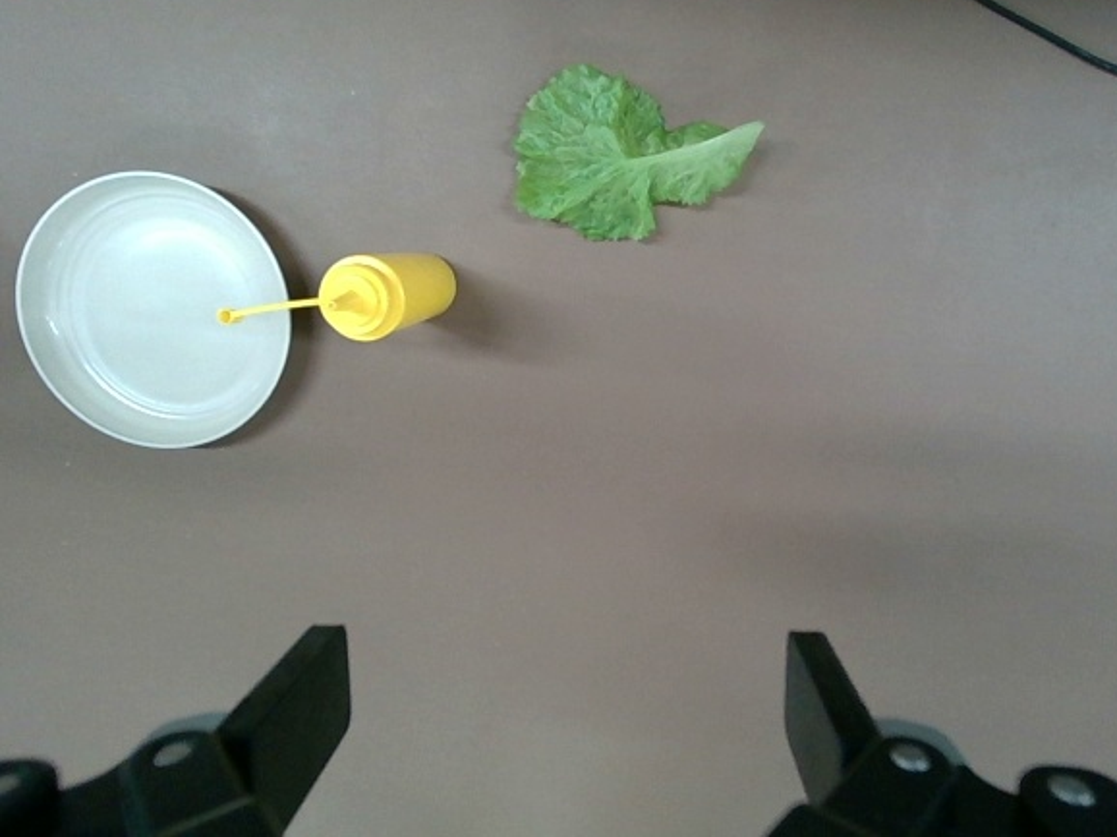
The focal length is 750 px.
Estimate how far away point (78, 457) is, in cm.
58.0
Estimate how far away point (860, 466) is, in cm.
56.8
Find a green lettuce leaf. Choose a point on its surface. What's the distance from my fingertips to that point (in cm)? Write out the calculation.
Where the fingertips would meet: pixel (574, 648), depth ≈ 16.4 cm
Green lettuce leaf: pixel (600, 161), depth ≈ 51.7 cm
Forward = object depth − fingertip depth = 51.7 − 16.4 = 35.3 cm
Right of the fingertips ≈ -0.5 cm
Down from the fingertips ≈ -20.8 cm
Straight-line distance = √(forward² + right² + down²) = √(35.3² + (-0.5)² + (-20.8)²) = 41.0 cm
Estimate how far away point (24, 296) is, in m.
0.536
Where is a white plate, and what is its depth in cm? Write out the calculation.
Position in the image: (130, 267)
Edges: (153, 173), (153, 445)
Apparent size = 445 − 173 = 272 px
True size ≈ 19.8 cm
Distance from the camera = focal length × true size ÷ apparent size = 750 × 19.8 ÷ 272 = 54.6 cm
